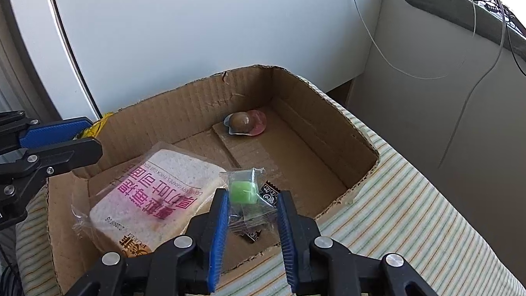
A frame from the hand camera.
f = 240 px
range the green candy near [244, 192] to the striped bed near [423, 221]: 7.9 inches.
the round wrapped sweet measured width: 1.0 inches.
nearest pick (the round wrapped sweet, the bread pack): The bread pack.
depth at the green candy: 4.4 inches.
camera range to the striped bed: 7.3 inches.
